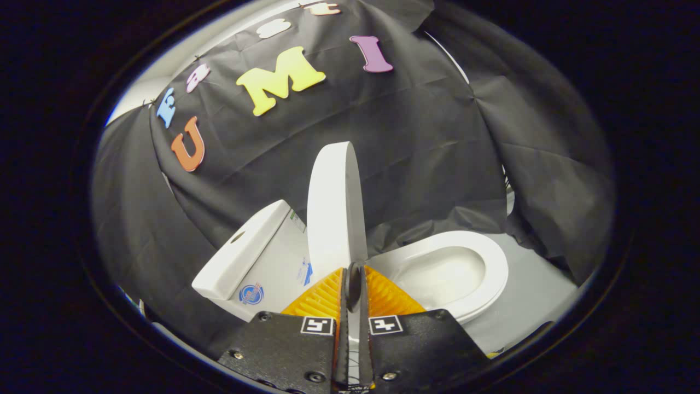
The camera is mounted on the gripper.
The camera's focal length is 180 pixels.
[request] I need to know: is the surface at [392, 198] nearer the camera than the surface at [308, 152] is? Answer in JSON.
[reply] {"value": false}
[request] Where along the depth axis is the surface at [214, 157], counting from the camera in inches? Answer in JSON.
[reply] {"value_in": 29}
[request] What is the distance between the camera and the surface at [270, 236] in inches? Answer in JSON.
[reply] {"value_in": 13}
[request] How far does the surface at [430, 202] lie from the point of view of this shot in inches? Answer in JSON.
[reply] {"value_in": 39}
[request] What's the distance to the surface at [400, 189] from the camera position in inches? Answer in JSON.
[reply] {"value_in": 38}
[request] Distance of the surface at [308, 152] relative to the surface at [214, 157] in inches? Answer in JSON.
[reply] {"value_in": 23}
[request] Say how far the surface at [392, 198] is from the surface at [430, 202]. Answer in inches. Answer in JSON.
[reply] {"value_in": 9}
